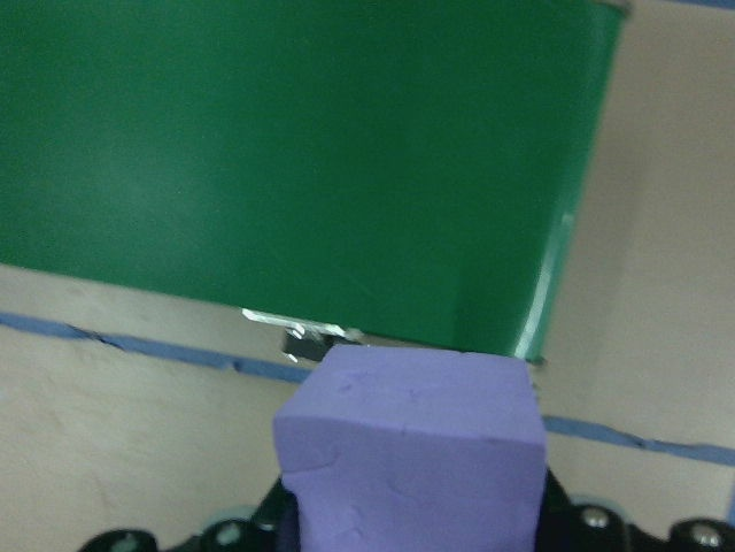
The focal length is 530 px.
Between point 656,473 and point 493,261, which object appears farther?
point 656,473

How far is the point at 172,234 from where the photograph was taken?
0.234 meters

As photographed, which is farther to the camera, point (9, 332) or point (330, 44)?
point (9, 332)

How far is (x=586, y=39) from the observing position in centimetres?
20.6

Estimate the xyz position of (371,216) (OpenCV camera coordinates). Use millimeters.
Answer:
(0, -25, 223)

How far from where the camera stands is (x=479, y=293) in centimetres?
22.2

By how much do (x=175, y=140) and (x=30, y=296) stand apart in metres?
0.172

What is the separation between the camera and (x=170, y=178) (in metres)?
0.230

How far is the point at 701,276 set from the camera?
28.6 cm

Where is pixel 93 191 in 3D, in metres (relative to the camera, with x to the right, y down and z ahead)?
(-0.123, -0.037, 0.235)

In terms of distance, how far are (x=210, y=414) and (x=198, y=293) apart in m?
0.117

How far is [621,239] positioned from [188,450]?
28.1cm

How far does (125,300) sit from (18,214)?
0.090 metres

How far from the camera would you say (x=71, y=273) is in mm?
240

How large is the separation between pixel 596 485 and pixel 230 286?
0.235 metres

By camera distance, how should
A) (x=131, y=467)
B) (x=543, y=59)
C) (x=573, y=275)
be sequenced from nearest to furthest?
(x=543, y=59)
(x=573, y=275)
(x=131, y=467)

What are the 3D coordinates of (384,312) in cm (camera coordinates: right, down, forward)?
(0.5, 1.6, 22.9)

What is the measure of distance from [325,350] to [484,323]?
83 mm

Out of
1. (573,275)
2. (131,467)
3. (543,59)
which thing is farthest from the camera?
(131,467)

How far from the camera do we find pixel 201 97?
0.734ft

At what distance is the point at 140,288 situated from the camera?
0.778 feet

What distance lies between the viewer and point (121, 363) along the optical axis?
32.3cm
